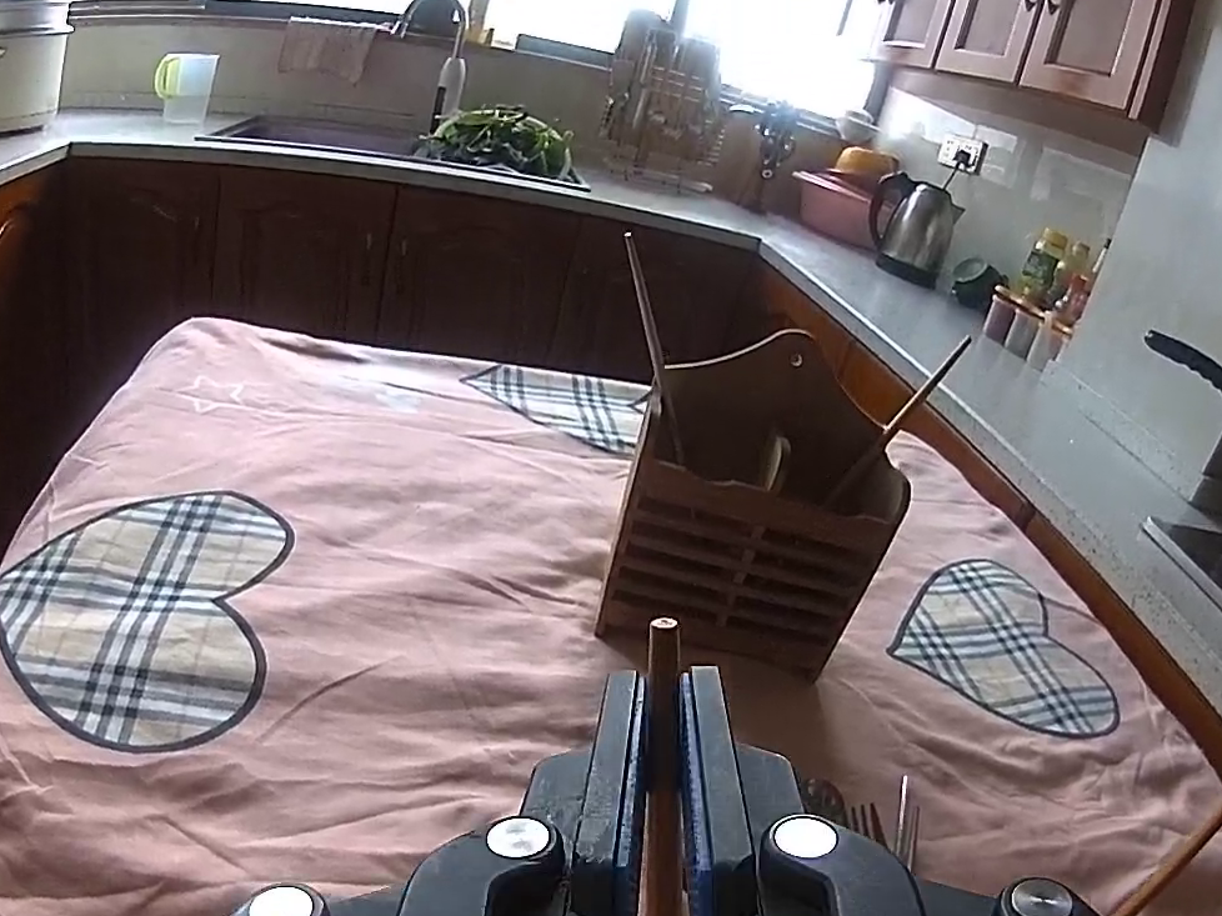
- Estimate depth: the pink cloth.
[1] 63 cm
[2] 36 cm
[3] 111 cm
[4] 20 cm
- 4
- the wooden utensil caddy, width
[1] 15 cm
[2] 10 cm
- 1
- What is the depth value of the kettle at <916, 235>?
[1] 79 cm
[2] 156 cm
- 2
